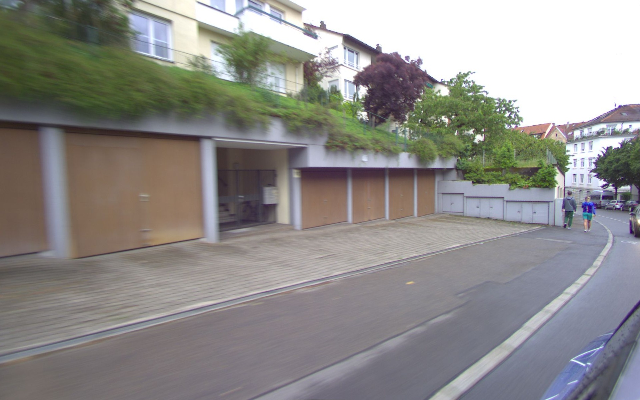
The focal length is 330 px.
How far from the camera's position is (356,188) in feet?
45.6

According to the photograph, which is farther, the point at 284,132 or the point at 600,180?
the point at 600,180

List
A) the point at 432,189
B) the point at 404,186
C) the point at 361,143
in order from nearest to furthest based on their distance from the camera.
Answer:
the point at 361,143, the point at 404,186, the point at 432,189

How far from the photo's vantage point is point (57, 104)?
19.0 feet

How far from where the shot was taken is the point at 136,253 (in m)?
6.63

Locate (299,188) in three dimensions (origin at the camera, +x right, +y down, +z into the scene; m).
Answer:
(-0.55, -0.26, 11.27)

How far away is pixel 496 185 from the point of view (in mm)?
18326

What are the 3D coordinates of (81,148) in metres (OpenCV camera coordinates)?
(-4.44, -0.86, 6.28)

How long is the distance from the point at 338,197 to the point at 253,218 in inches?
133

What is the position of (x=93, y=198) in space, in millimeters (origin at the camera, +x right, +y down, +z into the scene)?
(-4305, 50, 6412)

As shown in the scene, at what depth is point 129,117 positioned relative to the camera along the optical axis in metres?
6.64

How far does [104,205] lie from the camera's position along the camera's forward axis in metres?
6.56

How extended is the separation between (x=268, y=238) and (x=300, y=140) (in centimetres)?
318

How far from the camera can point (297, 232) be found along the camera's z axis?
10392mm

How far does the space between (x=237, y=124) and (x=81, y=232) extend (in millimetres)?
4110

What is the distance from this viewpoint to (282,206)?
11594mm

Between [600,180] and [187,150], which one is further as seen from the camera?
[600,180]

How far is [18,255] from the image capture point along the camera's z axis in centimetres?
561

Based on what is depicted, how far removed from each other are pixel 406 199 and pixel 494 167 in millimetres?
6108

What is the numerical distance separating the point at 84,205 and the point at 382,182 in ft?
38.6

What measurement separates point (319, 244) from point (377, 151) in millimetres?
6255

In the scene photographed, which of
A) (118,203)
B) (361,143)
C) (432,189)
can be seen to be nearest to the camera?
(118,203)

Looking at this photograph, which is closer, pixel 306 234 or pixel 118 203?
pixel 118 203
